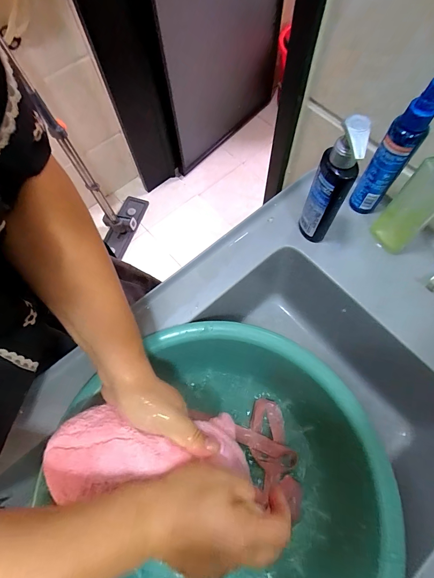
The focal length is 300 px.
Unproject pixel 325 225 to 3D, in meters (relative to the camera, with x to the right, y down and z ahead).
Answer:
(0.136, -0.080, 0.376)

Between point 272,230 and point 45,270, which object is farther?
point 272,230

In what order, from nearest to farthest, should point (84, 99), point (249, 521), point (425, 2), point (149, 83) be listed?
point (249, 521) → point (425, 2) → point (149, 83) → point (84, 99)

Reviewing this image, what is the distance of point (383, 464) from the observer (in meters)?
0.311

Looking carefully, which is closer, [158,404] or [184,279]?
[158,404]

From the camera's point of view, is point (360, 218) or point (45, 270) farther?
point (360, 218)

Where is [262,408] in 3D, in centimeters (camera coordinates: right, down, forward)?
(6.3, 16.3, 40.9)

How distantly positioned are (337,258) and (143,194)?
49.96 inches

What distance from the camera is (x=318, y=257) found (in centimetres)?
40.2

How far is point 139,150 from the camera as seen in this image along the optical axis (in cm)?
137.3

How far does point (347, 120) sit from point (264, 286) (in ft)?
0.909

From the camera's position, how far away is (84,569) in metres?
0.200

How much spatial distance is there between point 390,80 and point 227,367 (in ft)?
1.329

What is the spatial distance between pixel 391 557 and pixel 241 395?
0.214 meters

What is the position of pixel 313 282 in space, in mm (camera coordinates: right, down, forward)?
(137, -9, 425)

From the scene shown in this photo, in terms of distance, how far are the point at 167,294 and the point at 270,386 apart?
7.35 inches

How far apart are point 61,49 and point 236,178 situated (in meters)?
0.809

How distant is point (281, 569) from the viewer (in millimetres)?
356

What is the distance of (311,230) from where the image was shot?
38.7cm

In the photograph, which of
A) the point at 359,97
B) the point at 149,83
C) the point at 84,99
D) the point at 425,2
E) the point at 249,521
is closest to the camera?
the point at 249,521

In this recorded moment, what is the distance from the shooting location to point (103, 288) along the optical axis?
275 millimetres

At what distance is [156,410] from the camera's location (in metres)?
0.264

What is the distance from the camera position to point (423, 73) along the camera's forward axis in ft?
0.980
